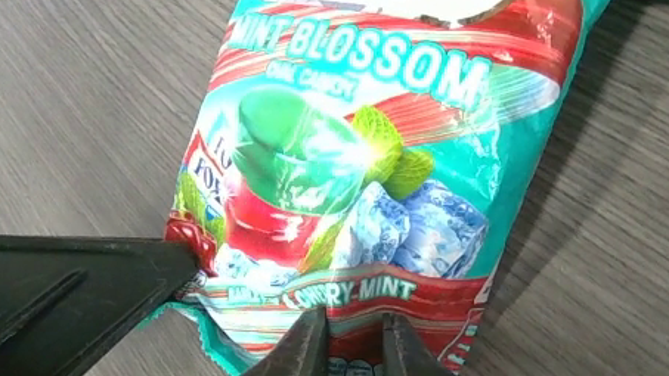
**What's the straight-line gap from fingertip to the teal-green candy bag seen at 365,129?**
51 millimeters

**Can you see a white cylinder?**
No

